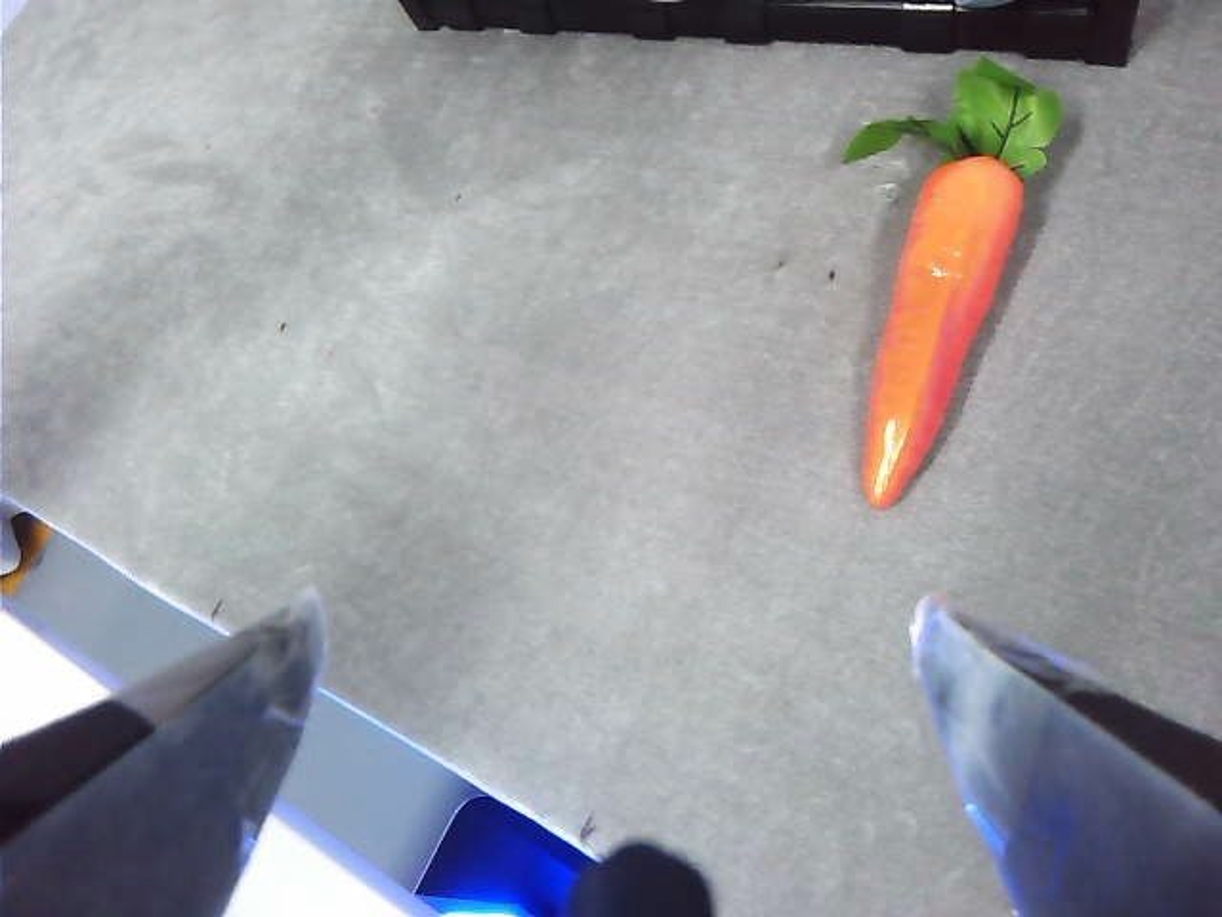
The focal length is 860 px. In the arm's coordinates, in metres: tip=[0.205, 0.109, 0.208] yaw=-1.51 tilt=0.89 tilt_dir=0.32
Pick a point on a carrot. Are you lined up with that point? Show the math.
Carrot: at (934, 325)
Where the gripper would land if lowered vertically: (791, 780)
Gap right in the picture ≈ 0.070 m
Gap up in the picture ≈ 0.152 m
Picture right, in the arm's axes = (cos(yaw), sin(yaw)) = (cos(-1.51), sin(-1.51)) = (0.061, -0.998)
Picture up, in the arm's axes = (-sin(yaw), cos(yaw)) = (0.998, 0.061)
Move = gap right × picture right + gap up × picture up = 0.070 × (0.061, -0.998) + 0.152 × (0.998, 0.061) = (0.156, -0.061) m
Goal = tip + move = (0.205, 0.109) + (0.156, -0.061) = (0.361, 0.048) m
Length of the move = √(0.156² + (-0.061)²) = 0.168 m
Lined up (within 0.02 m)? 0.168 ≥ 0.02, so no
